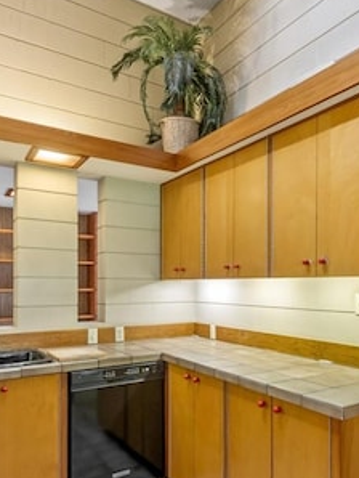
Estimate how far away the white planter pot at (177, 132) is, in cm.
293.9
